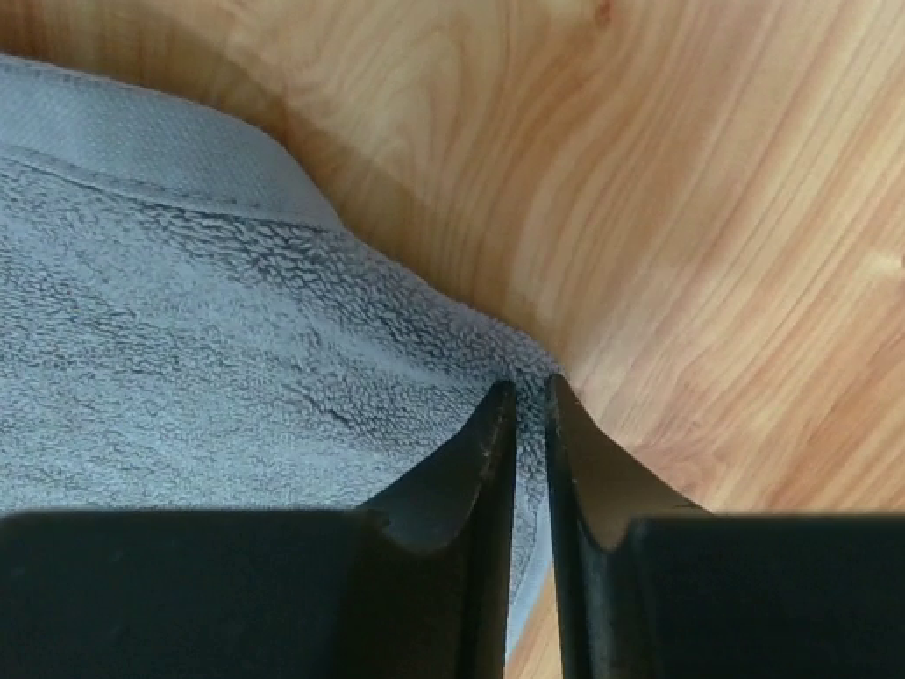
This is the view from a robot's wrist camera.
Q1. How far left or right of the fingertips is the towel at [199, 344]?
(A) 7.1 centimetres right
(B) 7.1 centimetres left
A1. B

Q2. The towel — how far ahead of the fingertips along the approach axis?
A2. 0.6 centimetres

